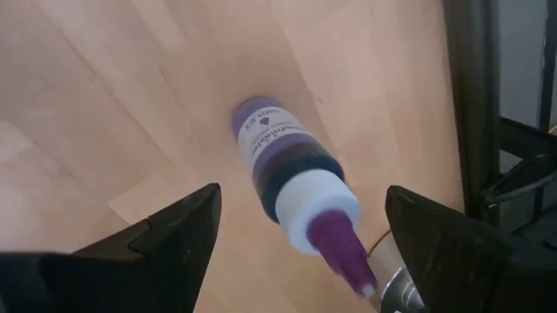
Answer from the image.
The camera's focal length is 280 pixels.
- Based on the hand-eye camera, up or down to aim at the purple bottle?
- up
